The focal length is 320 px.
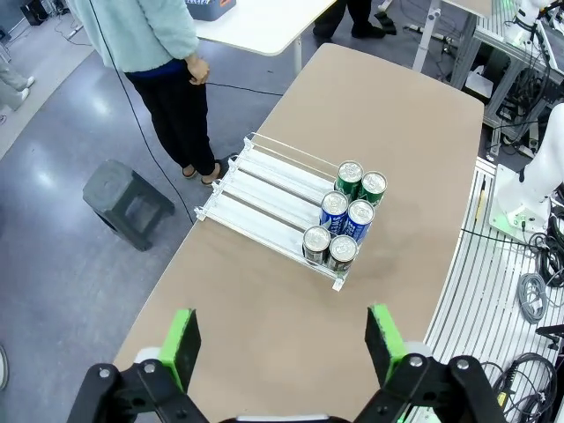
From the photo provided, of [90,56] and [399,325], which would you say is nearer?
[399,325]

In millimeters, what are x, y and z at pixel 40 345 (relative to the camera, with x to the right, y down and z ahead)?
(-1523, 819, 1453)

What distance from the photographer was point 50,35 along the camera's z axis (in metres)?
2.919

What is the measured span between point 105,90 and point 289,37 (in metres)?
2.030

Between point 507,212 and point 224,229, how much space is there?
847 mm

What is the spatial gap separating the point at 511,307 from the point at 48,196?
106.54 inches

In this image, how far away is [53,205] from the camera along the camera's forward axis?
186.0cm

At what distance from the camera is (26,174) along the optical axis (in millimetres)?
2014

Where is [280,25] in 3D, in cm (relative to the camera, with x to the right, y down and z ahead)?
(-0.8, -72.5, 106.9)

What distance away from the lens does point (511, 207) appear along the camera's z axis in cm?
79.8

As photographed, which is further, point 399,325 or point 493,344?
point 493,344

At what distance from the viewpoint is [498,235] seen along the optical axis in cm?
82.1

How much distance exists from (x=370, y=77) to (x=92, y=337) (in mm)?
1860

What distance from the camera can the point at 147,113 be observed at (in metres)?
2.101

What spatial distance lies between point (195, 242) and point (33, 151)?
8.127 feet

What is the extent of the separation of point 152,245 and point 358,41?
2.188 m

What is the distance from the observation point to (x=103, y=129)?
6.879 feet

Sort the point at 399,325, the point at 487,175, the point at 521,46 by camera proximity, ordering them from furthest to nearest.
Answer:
the point at 521,46, the point at 487,175, the point at 399,325

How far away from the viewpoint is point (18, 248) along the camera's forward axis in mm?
1738

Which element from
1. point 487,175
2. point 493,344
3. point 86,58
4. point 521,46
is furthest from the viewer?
point 86,58

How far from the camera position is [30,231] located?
179.1cm

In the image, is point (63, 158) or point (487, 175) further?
point (63, 158)

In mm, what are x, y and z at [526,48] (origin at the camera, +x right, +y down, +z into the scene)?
(1323, -903, 1176)
